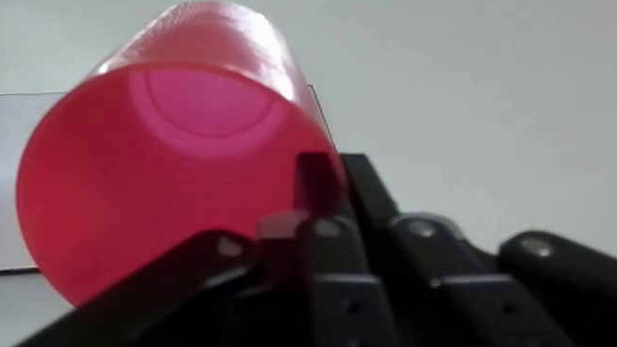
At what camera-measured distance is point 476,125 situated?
109.9 centimetres

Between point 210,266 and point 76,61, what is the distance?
1.117 m

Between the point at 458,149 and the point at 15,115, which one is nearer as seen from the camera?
the point at 15,115

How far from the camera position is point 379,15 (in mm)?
1270

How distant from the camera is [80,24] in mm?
1211

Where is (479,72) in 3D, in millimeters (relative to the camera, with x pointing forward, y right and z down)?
(1178, 273, -166)

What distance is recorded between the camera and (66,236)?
0.178 meters

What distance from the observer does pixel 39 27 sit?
1.206 m

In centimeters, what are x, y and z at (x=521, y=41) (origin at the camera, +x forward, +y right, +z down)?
(123.2, 35.4, -22.6)

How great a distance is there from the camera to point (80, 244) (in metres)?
0.182

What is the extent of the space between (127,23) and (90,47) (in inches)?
3.45

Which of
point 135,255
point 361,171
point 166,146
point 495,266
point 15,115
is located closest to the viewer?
point 495,266

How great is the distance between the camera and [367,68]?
117.8 centimetres

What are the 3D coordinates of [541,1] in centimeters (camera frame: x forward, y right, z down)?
(131.0, 41.2, -31.1)

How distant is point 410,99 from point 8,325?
68.5 centimetres

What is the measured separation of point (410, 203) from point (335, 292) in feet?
2.957

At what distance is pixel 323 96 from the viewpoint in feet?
3.708

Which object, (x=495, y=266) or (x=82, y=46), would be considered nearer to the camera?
(x=495, y=266)

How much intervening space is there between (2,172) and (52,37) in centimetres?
36.8

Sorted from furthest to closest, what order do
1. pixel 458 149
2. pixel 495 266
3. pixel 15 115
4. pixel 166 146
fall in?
pixel 458 149
pixel 15 115
pixel 166 146
pixel 495 266

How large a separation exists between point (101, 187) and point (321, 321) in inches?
4.57

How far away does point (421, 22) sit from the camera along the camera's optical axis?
1261 millimetres

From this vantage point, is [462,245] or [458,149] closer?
[462,245]
